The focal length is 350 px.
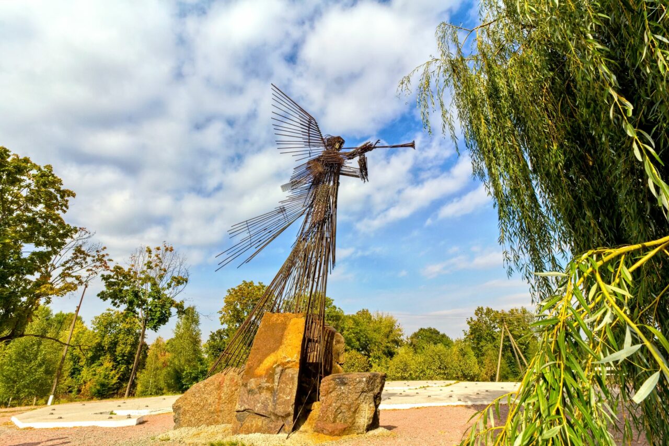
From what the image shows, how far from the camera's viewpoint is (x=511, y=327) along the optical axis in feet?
51.1

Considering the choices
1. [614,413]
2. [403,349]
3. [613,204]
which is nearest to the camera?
[614,413]

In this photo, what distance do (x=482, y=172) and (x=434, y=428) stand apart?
455 centimetres

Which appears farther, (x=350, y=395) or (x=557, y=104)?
(x=350, y=395)

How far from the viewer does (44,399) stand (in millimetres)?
18297

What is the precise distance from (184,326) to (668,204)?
70.6 feet

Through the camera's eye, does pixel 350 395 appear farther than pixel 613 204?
Yes

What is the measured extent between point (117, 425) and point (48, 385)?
527 inches

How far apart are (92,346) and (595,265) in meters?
21.2

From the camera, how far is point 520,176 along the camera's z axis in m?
4.21

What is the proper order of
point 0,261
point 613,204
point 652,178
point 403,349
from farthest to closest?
point 403,349
point 0,261
point 613,204
point 652,178

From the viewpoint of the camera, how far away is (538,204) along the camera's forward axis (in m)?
4.23

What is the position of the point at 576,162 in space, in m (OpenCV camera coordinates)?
(2.38, -0.59, 3.41)

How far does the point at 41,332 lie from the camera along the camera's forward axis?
1667cm

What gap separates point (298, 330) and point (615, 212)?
4.43 metres

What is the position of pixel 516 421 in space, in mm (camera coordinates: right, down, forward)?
(667, 726, 1270)

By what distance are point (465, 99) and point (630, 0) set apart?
272 centimetres

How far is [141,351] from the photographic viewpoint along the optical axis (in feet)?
61.3

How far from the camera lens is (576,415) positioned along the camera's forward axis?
1364mm

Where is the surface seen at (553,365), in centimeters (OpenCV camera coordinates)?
(81, 53, 128)

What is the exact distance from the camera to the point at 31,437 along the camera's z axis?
630cm

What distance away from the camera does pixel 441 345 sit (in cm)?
1856

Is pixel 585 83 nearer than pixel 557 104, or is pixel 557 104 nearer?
pixel 585 83
